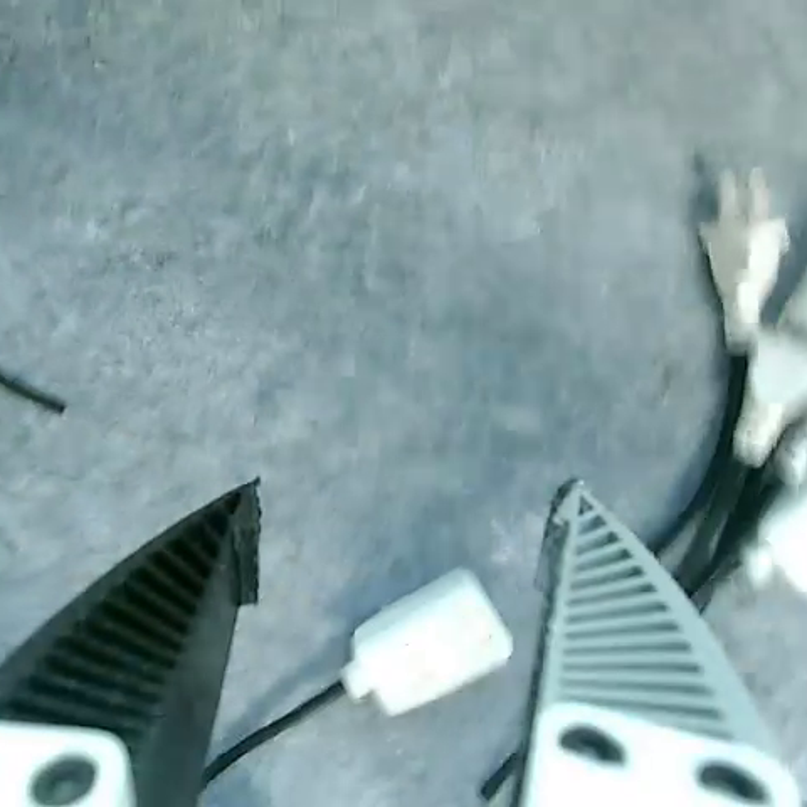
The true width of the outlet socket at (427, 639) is 3.3 centimetres.
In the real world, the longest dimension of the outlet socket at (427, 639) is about 6.0 centimetres.
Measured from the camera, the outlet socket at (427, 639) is 25.0 centimetres away.
